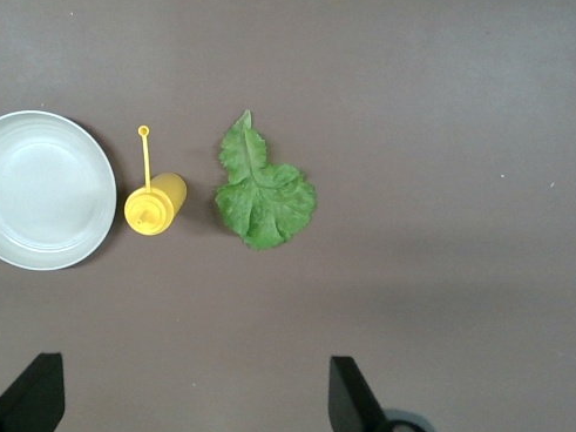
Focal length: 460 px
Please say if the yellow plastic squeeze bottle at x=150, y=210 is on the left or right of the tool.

Left!

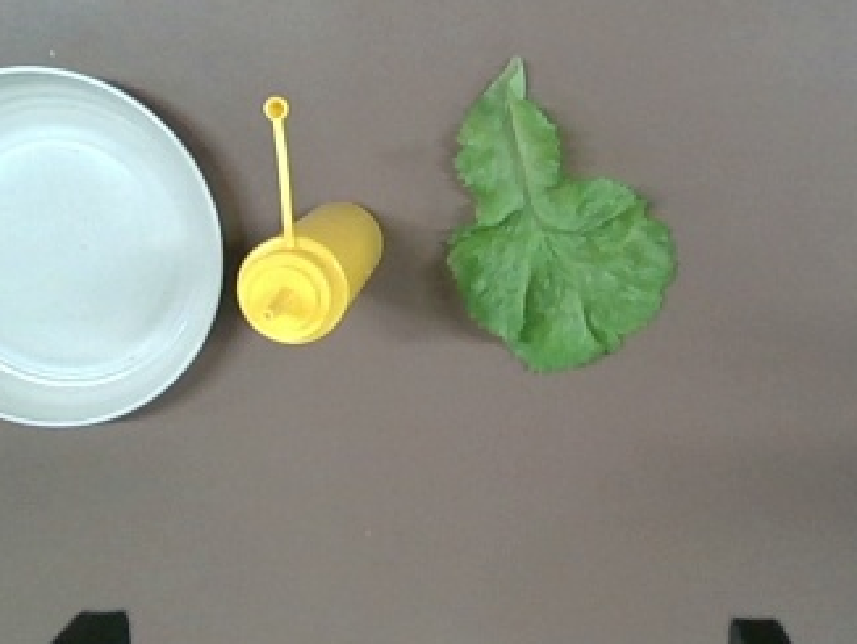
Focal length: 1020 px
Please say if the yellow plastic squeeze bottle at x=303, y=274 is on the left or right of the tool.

Left!

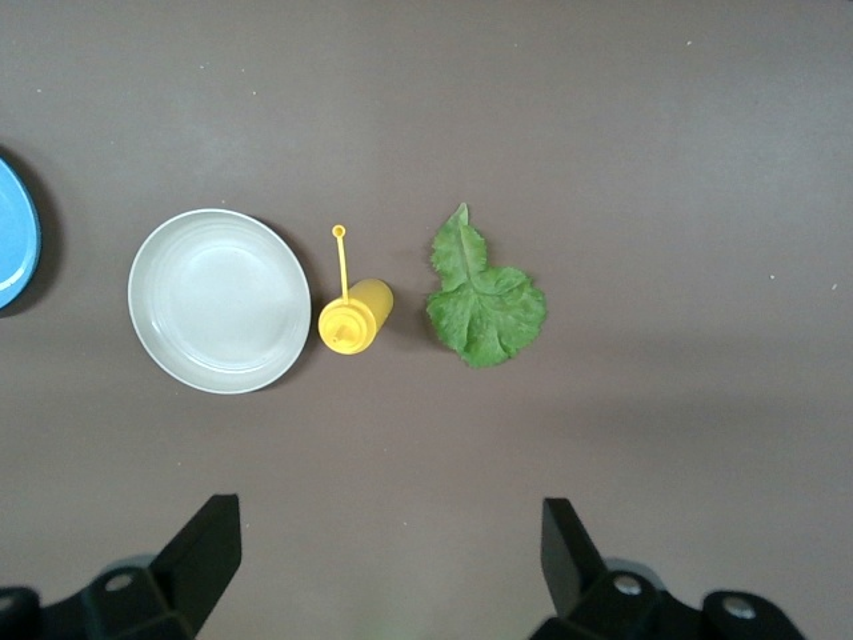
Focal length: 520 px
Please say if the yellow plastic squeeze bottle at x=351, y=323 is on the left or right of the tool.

Left!

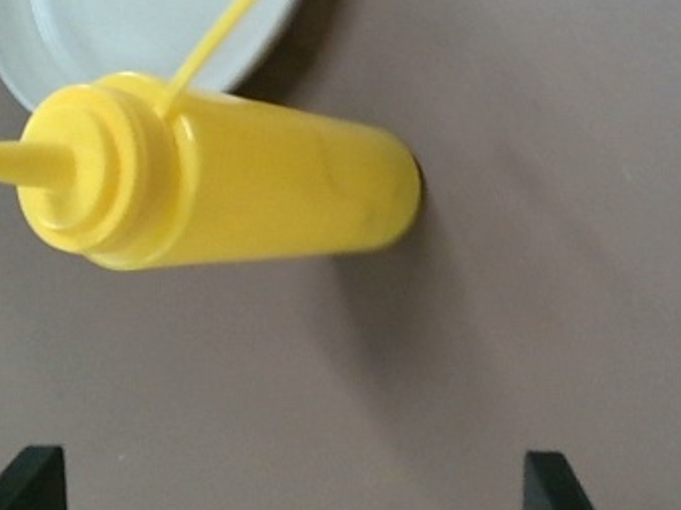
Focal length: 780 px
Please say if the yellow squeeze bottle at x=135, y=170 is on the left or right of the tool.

Left!

